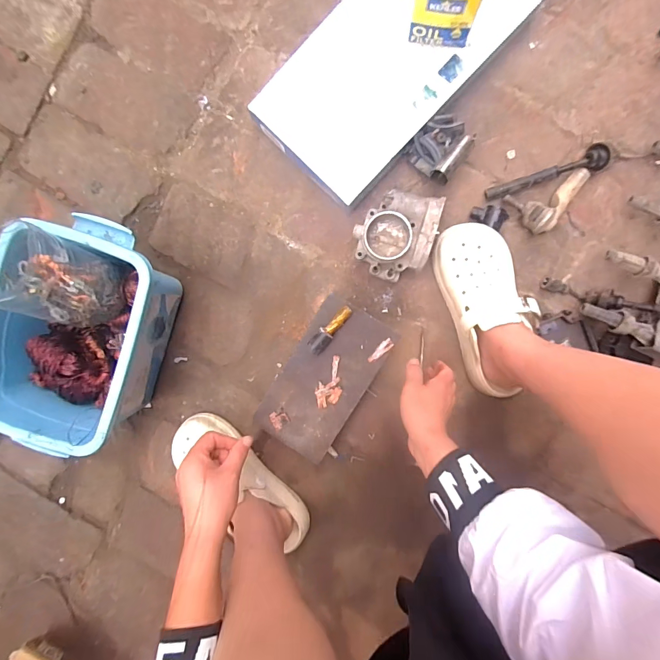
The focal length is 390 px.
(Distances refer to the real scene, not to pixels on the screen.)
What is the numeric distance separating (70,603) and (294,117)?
0.859 metres

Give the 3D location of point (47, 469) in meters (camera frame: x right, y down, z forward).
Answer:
(-0.466, 0.229, 0.641)

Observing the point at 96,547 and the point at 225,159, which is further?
the point at 96,547

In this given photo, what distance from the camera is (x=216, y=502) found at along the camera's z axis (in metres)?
0.413

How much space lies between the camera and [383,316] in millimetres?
614

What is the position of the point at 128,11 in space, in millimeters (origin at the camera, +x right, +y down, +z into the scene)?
(-307, -485, 592)

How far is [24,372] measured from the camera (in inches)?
21.46

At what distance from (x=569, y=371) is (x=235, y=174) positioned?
1.718 feet

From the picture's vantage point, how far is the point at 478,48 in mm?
527

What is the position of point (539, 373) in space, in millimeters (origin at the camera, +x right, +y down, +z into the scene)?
(232, 48, 430)

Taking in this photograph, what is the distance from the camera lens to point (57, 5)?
59.4 centimetres

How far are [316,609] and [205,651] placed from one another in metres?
0.348

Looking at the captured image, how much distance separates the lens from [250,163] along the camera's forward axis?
0.599 m

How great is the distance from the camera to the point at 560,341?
1.939 feet

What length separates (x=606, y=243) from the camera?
0.576 meters

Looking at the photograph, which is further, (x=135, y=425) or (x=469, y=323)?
(x=135, y=425)

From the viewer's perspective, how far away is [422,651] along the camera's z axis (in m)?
0.315

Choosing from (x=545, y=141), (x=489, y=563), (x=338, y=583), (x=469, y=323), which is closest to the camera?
(x=489, y=563)

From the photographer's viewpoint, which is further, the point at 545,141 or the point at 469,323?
the point at 545,141

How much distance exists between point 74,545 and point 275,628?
20.71 inches

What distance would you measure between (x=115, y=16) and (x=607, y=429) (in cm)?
83.3

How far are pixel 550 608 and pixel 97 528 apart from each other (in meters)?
0.691

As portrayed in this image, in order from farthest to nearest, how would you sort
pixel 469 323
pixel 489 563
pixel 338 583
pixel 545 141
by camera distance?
pixel 338 583, pixel 545 141, pixel 469 323, pixel 489 563
